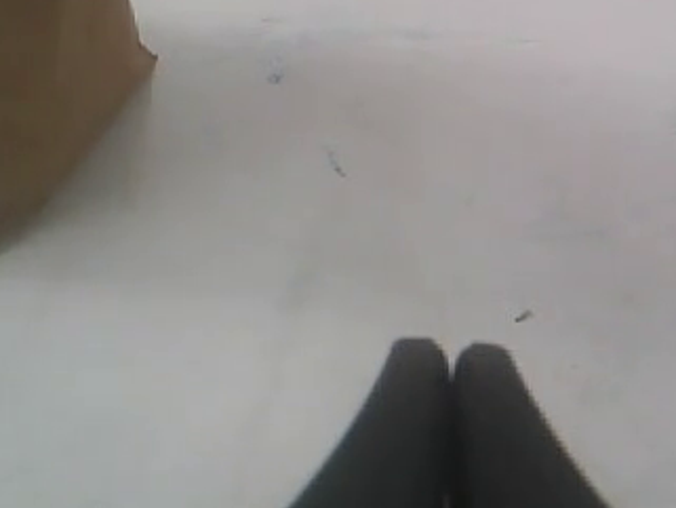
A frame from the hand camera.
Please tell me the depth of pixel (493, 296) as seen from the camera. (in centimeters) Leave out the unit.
35.1

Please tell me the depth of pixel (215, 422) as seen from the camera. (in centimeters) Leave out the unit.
31.4

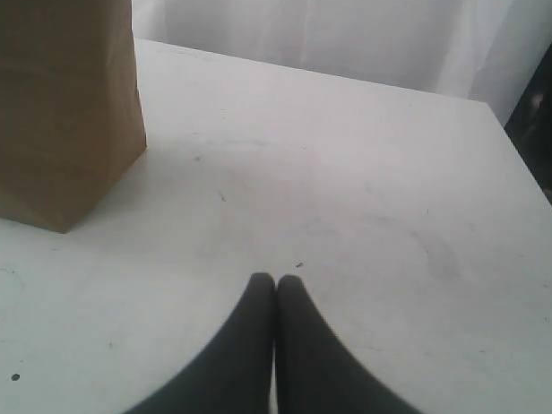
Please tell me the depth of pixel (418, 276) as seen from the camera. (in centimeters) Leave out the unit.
35.2

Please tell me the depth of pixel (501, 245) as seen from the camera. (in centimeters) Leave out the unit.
39.4

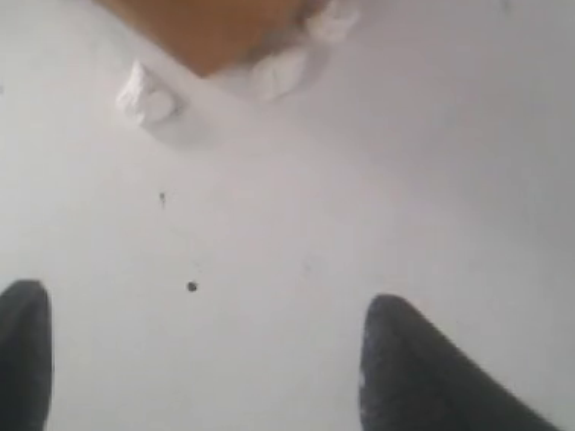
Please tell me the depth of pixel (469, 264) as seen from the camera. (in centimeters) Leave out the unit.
34.1

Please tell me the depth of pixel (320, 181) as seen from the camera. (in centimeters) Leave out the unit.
34.5

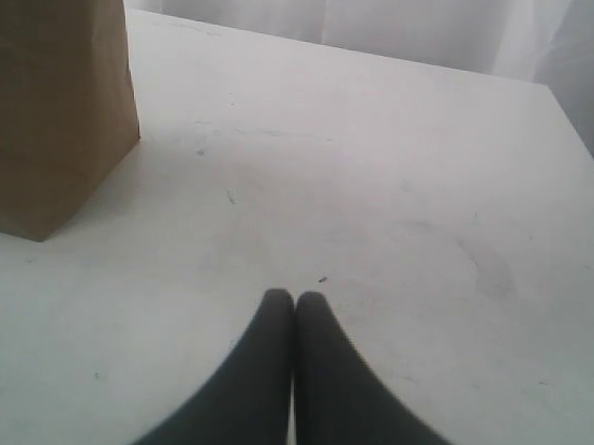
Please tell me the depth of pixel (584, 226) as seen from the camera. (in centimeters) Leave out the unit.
42.8

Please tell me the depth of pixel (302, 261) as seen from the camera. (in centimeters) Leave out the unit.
35.9

